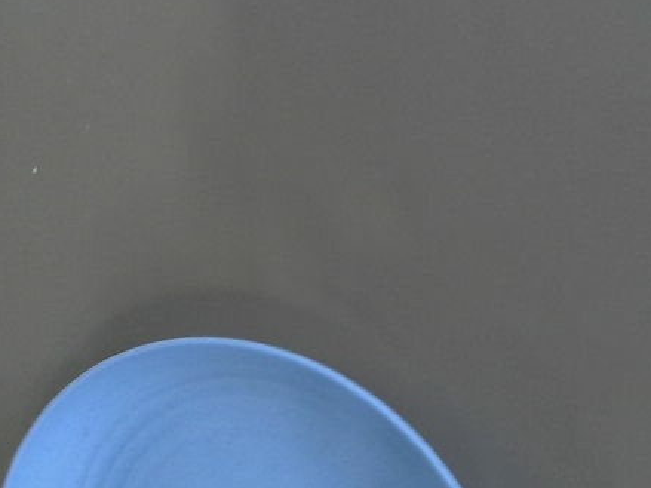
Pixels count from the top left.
> From this vantage point, how far off is pixel column 177, row 310?
307 mm
> How far is pixel column 522, row 261 from where the picture was taken?
252 mm
> Work out whether pixel column 389, row 123 or pixel column 123, row 426 is the more distant one.
pixel column 123, row 426
> I need to know if pixel column 583, row 426 is closer than 440 mm to the camera.
yep
> depth from camera for pixel column 224, row 28
290 mm
> Quick one: depth of pixel column 358, row 475?
278 mm
